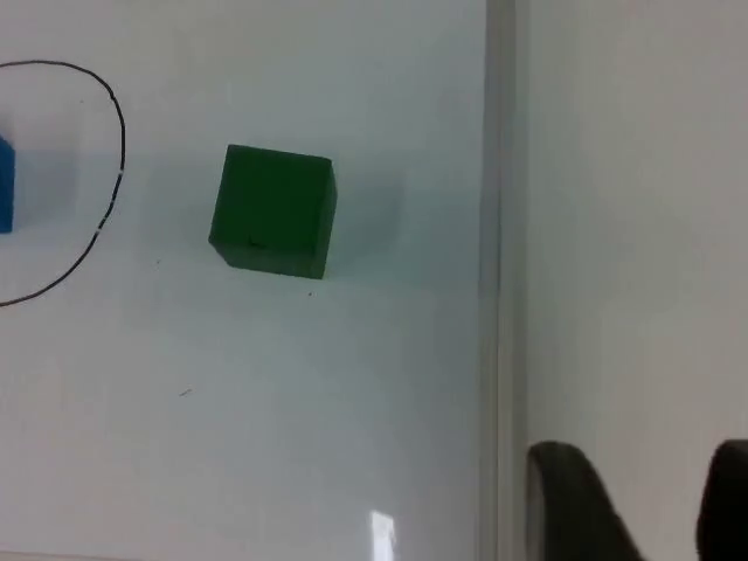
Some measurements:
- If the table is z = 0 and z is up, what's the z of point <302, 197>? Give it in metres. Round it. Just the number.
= 0.05
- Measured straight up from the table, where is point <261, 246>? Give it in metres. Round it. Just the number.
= 0.05
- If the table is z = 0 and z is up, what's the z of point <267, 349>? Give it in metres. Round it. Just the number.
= 0.00
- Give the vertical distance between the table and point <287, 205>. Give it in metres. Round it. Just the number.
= 0.05
